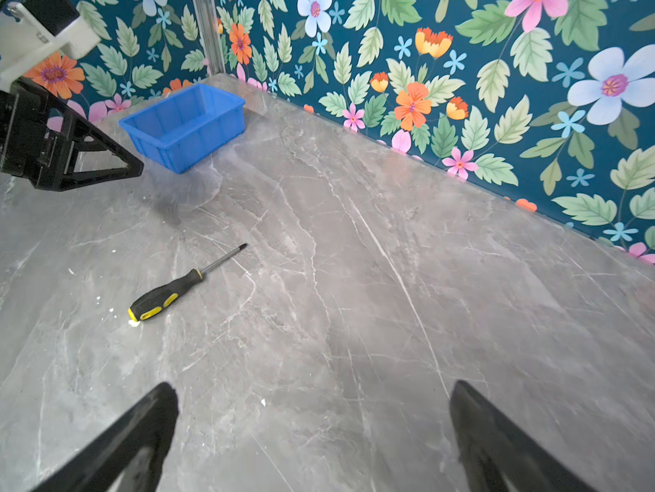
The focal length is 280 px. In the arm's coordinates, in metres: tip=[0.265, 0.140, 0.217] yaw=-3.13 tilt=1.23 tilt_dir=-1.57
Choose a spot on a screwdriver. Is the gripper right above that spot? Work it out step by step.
Screwdriver: at (159, 298)
Going straight down, the gripper lands at: (297, 469)
Gap right in the image ~ -0.163 m
Gap up in the image ~ 0.146 m
Image right, in the arm's axes = (cos(yaw), sin(yaw)) = (cos(-3.13), sin(-3.13)) = (-1.000, -0.012)
Image up, in the arm's axes = (-sin(yaw), cos(yaw)) = (0.012, -1.000)
Move = gap right * image right + gap up * image up = -0.163 * (-1.000, -0.012) + 0.146 * (0.012, -1.000) = (0.165, -0.144) m
Target = tip + move = (0.265, 0.140) + (0.165, -0.144) = (0.430, -0.004) m
Length of the move = sqrt(0.165**2 + (-0.144)**2) = 0.219 m
Lined up (within 0.02 m)? 0.219 >= 0.02, so no
